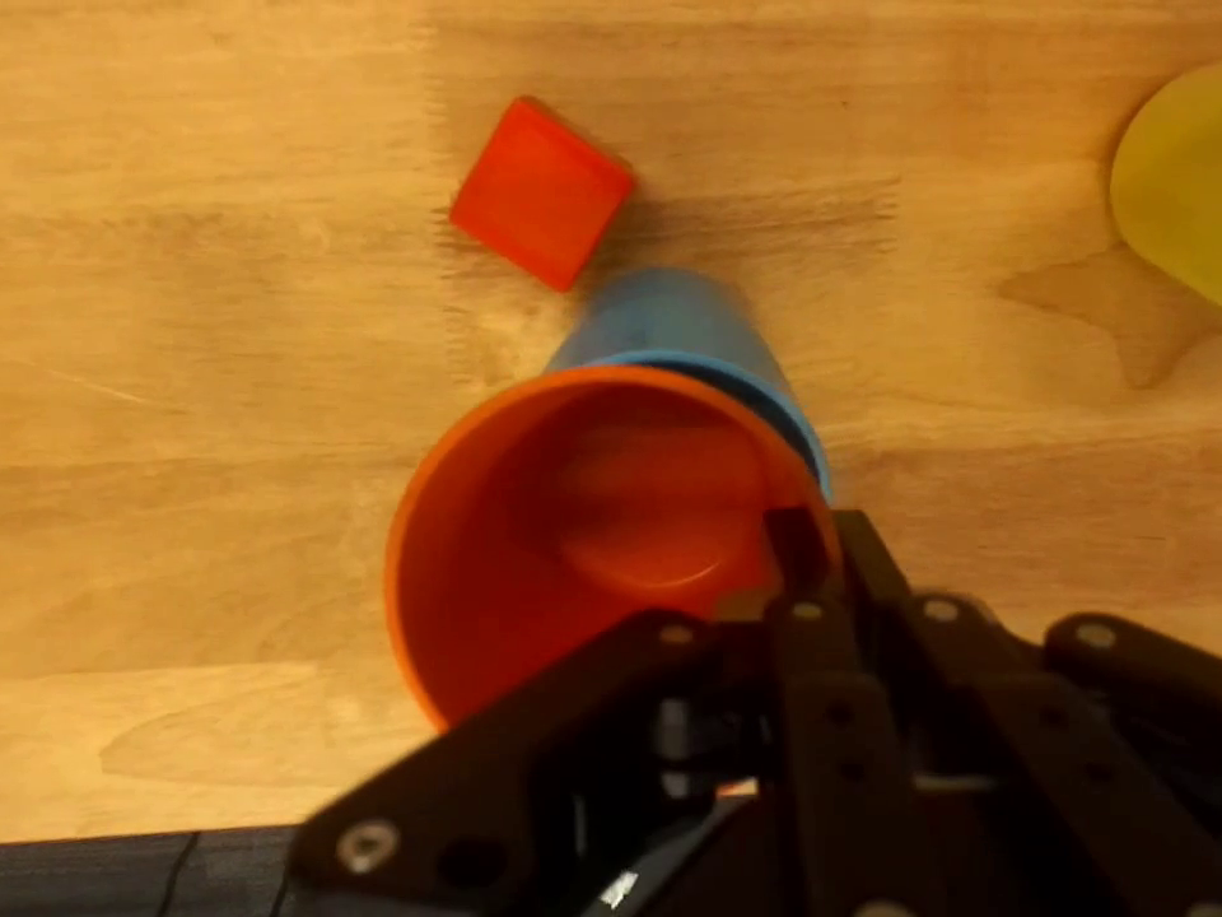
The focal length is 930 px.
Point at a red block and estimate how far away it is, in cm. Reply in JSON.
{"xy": [542, 195], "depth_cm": 24.4}
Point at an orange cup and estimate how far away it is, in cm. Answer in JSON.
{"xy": [593, 492], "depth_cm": 22.5}
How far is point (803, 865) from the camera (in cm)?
7.4
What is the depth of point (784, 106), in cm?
26.5
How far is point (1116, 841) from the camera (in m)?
0.077
